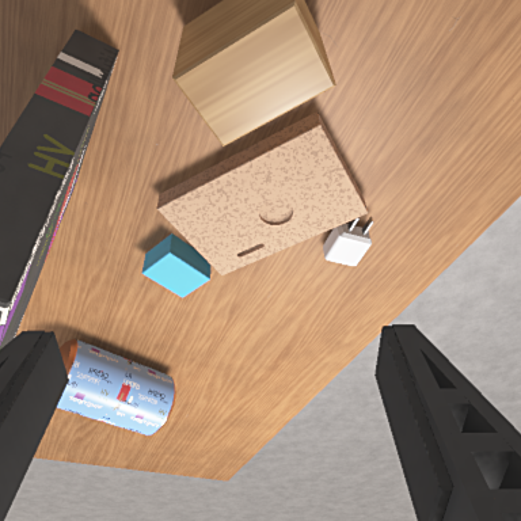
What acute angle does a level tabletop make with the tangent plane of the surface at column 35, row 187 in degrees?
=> 90 deg
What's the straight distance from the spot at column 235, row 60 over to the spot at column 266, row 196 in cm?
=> 13 centimeters
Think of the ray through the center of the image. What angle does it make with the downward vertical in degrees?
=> 46 deg
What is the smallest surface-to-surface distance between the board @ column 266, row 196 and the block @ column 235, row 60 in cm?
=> 4 centimeters
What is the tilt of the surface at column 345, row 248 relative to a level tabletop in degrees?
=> 0 deg
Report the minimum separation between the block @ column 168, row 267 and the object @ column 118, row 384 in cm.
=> 13 centimeters
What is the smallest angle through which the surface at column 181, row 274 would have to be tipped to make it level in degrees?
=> 0 deg
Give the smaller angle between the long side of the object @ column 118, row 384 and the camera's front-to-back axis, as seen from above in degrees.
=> 46 deg
